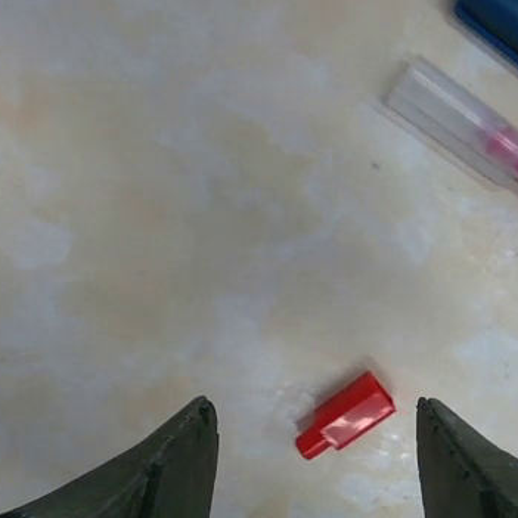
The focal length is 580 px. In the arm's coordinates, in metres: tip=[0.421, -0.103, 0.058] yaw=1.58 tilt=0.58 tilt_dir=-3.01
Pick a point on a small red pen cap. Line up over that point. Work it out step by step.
Small red pen cap: pixel (362, 406)
Where the gripper would land: (331, 365)
Gap right in the picture ≈ 0.011 m
Gap up in the picture ≈ -0.010 m
Picture right, in the arm's axes = (cos(yaw), sin(yaw)) = (cos(1.58), sin(1.58)) = (-0.009, 1.000)
Picture up, in the arm's axes = (-sin(yaw), cos(yaw)) = (-1.000, -0.009)
Move = gap right * picture right + gap up * picture up = 0.011 * (-0.009, 1.000) + (-0.010) * (-1.000, -0.009) = (0.010, 0.011) m
Target = tip + move = (0.421, -0.103) + (0.010, 0.011) = (0.431, -0.092) m
Length of the move = sqrt(0.010^2 + 0.011^2) = 0.015 m
Lined up to begin with (within 0.02 m)? 0.015 < 0.02, so yes
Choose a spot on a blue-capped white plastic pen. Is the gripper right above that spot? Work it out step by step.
Blue-capped white plastic pen: pixel (509, 16)
Where the gripper would land: (331, 365)
Gap right in the picture ≈ 0.047 m
Gap up in the picture ≈ 0.098 m
Picture right, in the arm's axes = (cos(yaw), sin(yaw)) = (cos(1.58), sin(1.58)) = (-0.009, 1.000)
Picture up, in the arm's axes = (-sin(yaw), cos(yaw)) = (-1.000, -0.009)
Move = gap right * picture right + gap up * picture up = 0.047 * (-0.009, 1.000) + 0.098 * (-1.000, -0.009) = (-0.098, 0.046) m
Target = tip + move = (0.421, -0.103) + (-0.098, 0.046) = (0.323, -0.057) m
Length of the move = sqrt((-0.098)^2 + 0.046^2) = 0.108 m
Lined up (within 0.02 m)? 0.108 >= 0.02, so no
